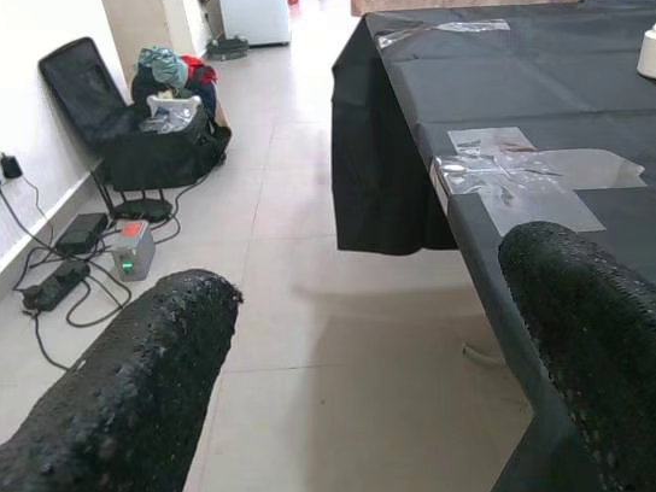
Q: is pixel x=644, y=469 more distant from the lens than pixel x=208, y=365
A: no
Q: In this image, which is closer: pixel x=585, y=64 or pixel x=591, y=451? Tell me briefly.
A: Going with pixel x=591, y=451.
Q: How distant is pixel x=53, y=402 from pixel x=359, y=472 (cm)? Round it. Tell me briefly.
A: About 97 centimetres, straight-line.
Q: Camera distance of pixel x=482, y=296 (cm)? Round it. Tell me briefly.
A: Around 25 centimetres.
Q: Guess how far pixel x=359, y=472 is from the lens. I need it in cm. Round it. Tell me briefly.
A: 94 centimetres from the camera.
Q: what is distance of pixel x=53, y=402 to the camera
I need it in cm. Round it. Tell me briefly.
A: Around 6 centimetres.
